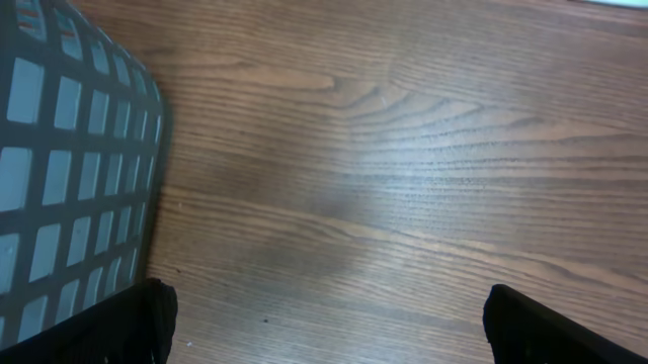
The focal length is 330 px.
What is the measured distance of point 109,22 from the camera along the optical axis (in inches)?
11.58

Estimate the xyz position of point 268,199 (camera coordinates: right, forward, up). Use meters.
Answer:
(-0.050, 0.294, -0.015)

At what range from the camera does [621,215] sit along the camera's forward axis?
0.287 meters

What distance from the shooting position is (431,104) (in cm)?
28.8

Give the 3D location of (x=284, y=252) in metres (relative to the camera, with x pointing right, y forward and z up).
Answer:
(-0.037, 0.296, -0.062)

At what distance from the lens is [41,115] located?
139mm

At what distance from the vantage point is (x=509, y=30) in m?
0.285

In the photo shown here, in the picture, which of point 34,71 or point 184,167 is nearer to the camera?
point 34,71

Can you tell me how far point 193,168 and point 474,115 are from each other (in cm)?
25.3

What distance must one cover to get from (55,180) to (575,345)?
19.9 centimetres

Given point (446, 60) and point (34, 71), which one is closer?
point (34, 71)

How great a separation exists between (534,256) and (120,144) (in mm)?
336

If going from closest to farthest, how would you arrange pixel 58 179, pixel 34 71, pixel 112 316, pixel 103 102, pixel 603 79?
pixel 112 316 < pixel 34 71 < pixel 58 179 < pixel 103 102 < pixel 603 79

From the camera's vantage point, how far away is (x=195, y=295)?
0.299m

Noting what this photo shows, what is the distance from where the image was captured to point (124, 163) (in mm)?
209

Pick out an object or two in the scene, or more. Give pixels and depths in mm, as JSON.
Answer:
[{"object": "basket", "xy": [70, 173], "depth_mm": 161}]

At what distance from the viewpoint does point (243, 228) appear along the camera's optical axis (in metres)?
0.296

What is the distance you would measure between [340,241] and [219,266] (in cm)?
11.2
